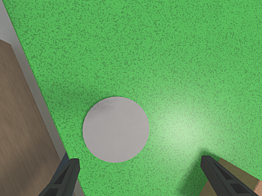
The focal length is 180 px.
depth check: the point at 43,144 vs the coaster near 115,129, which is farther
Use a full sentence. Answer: Between the point at 43,144 and the coaster near 115,129, the greater distance from the camera belongs to the point at 43,144.
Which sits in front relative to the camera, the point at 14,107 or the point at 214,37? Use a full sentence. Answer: When the point at 14,107 and the point at 214,37 are compared by distance to the camera, the closer is the point at 214,37.
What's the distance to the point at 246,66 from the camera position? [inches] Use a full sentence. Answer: The camera depth at the point at 246,66 is 10.5 in.
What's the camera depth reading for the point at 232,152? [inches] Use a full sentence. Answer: The range from the camera to the point at 232,152 is 10.6 in.
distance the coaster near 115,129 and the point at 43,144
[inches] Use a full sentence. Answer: The Euclidean distance from the coaster near 115,129 to the point at 43,144 measures 34.7 in.
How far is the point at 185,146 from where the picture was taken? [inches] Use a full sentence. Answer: The point at 185,146 sits 10.1 in from the camera.
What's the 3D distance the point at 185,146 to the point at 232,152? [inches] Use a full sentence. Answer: A string stretched from the point at 185,146 to the point at 232,152 would measure 3.0 in.
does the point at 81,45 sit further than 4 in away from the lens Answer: Yes.
